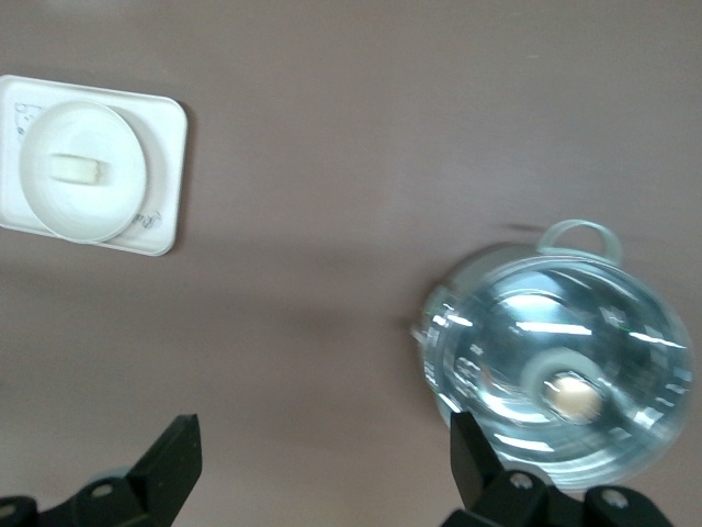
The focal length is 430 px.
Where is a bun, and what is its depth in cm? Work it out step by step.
Position in the image: (79, 169)
Endpoints: (73, 184), (78, 156)
Apparent size = sqrt((78 - 73)^2 + (184 - 156)^2) = 28 px
True size: about 4.1 cm
Distance from the camera = focal length * true size / apparent size = 430 * 4.1 / 28 = 63.0 cm
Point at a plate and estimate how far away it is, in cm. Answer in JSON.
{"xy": [81, 213], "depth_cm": 61.6}
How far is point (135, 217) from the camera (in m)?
0.60
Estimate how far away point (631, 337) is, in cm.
45.3
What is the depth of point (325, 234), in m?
0.57
